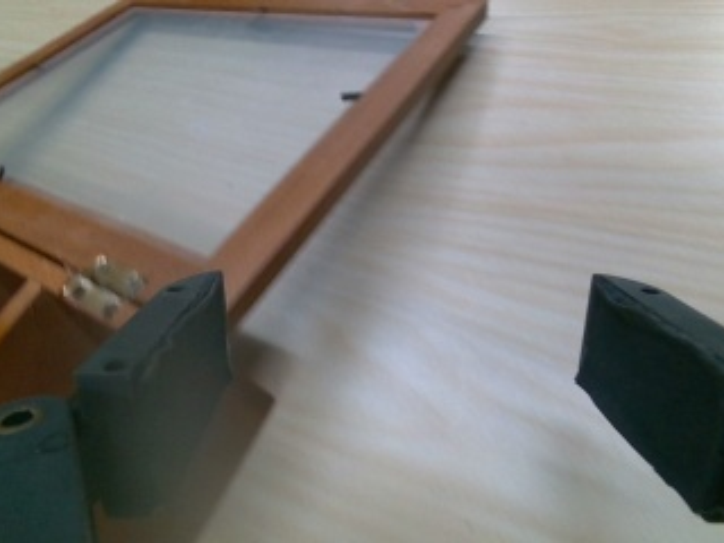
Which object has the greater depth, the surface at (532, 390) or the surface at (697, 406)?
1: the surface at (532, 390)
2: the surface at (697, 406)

1

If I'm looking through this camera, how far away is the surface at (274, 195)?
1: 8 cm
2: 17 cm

2

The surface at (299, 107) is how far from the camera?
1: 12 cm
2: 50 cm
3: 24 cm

3

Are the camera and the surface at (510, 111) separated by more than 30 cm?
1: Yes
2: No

2

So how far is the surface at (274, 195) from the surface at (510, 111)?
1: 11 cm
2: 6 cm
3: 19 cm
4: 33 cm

1

